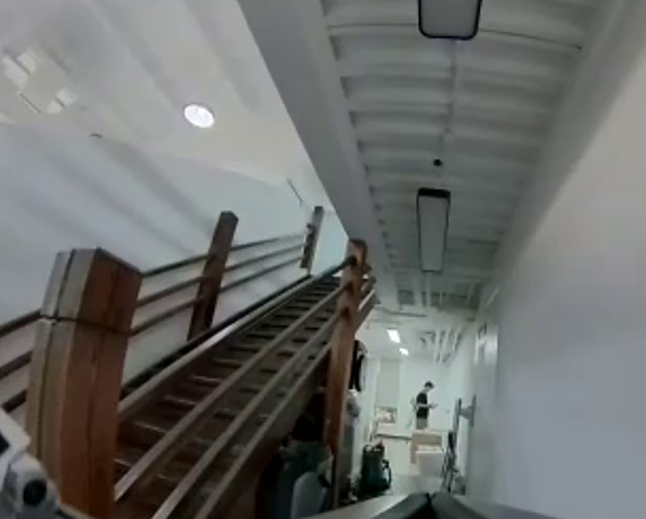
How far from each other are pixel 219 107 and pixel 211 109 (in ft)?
0.300

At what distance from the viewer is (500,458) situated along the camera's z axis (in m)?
1.644

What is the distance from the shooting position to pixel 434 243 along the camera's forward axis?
2437 mm

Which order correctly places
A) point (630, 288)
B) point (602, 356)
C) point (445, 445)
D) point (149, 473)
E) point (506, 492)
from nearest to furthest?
point (630, 288) → point (602, 356) → point (149, 473) → point (506, 492) → point (445, 445)

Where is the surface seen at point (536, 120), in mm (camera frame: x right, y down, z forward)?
(1075, -832, 1498)

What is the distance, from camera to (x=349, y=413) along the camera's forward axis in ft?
8.609

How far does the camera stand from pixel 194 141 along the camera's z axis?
3156mm

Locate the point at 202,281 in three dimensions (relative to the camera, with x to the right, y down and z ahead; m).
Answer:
(-1.144, 0.180, 3.197)

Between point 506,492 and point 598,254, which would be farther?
point 506,492

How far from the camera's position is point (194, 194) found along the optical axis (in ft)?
10.435

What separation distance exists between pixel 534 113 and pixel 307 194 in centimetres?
418.1

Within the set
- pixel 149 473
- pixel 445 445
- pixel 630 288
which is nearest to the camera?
pixel 630 288

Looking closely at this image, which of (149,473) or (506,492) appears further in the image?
(506,492)

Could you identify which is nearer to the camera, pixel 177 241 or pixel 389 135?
pixel 389 135

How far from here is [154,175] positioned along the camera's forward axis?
2.718 metres

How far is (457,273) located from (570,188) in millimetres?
2384

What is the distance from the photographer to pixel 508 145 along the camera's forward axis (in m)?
1.733

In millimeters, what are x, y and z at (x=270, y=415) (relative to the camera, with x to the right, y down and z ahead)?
(-325, 831, 1685)

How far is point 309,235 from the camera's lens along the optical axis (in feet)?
19.098

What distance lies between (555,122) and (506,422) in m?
1.868

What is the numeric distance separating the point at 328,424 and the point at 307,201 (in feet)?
12.580

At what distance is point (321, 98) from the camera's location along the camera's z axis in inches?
62.64

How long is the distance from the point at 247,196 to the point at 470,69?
3.005 meters
